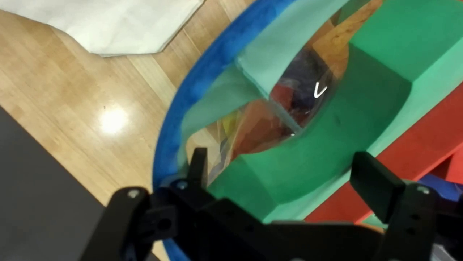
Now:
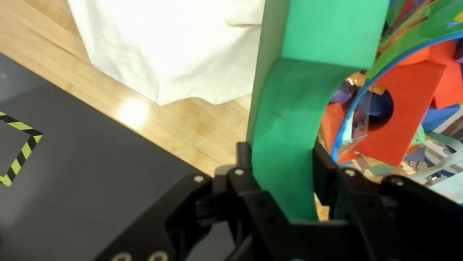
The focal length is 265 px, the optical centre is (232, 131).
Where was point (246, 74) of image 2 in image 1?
[150, 18]
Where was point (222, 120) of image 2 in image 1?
[104, 87]
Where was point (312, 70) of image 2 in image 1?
moved
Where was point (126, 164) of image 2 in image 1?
hidden
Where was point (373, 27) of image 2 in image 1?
moved
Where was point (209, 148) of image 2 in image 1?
[76, 127]
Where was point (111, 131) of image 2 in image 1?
hidden
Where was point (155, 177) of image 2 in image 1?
hidden
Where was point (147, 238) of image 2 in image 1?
on the gripper
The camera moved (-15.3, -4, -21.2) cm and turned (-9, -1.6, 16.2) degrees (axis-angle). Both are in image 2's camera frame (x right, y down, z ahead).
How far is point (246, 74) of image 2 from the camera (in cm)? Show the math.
Match in image 1: (150, 18)
Lens distortion: small
With the camera's turn undone = (150, 18) rotated by (9, 1.6, -16.2) degrees = (116, -4)
Shift in x = 116 - 246 = -130 px
Pixels from centre = 116 - 232 = -116 px
Depth = (focal length * move right - pixels from centre * move ahead) / shift = (265 * (-15.3) - (-116) * (-21.2)) / (-130) = (-4054.5 - 2459.2) / (-130) = -6513.7 / (-130) = 50.1 cm
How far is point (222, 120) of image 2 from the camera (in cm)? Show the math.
Match in image 1: (104, 87)
Lens distortion: small
With the camera's turn undone = (104, 87) rotated by (9, 1.6, -16.2) degrees = (96, 82)
Shift in x = 96 - 222 = -126 px
Pixels from centre = 96 - 232 = -136 px
Depth = (focal length * move right - pixels from centre * move ahead) / shift = (265 * (-15.3) - (-136) * (-21.2)) / (-126) = (-4054.5 - 2883.2) / (-126) = -6937.7 / (-126) = 55.1 cm
